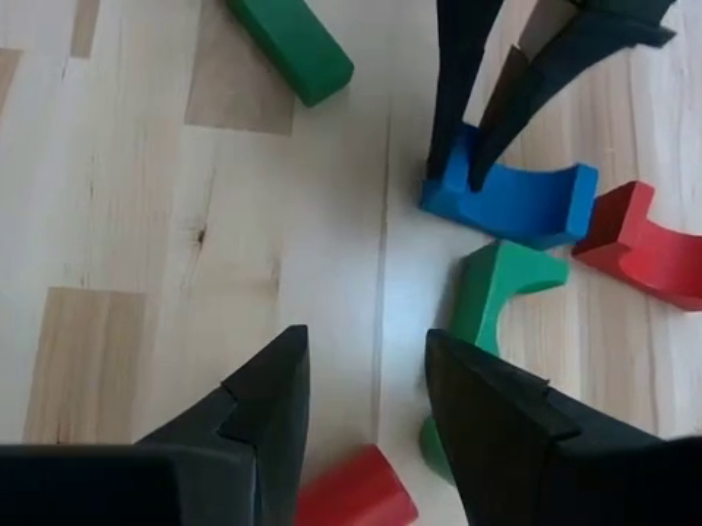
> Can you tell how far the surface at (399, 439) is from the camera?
18.8 cm
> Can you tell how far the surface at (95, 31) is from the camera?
20.1 cm
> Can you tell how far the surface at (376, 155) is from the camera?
21.0 cm
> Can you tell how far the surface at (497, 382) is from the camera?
7.6 cm
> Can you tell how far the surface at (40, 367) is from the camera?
17.2 cm
